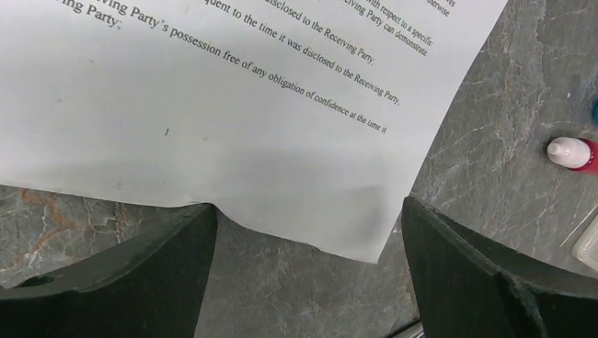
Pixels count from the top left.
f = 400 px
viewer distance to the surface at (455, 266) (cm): 9
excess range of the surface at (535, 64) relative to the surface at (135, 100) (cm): 7
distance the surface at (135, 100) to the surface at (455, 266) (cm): 10
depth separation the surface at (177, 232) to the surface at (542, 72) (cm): 9
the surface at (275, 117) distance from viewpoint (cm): 15
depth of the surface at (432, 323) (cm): 11
